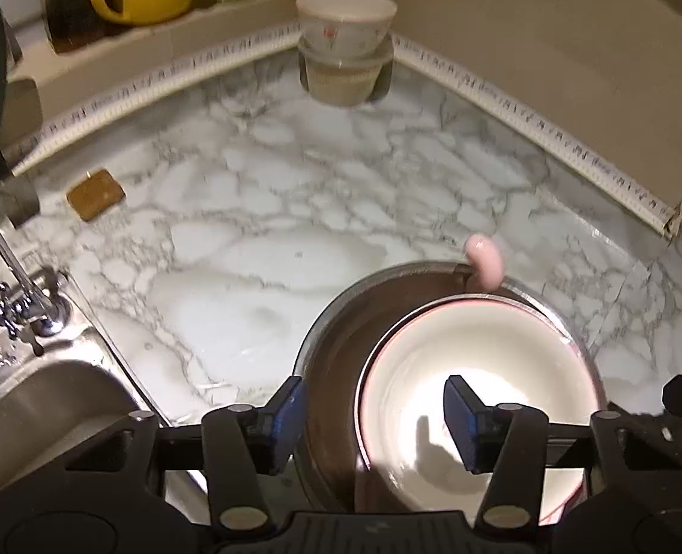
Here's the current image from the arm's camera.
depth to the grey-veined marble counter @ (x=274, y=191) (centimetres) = 41.5
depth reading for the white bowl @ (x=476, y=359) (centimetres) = 21.8
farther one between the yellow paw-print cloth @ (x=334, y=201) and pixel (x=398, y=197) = Yellow paw-print cloth not visible
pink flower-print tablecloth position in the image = Pink flower-print tablecloth not found
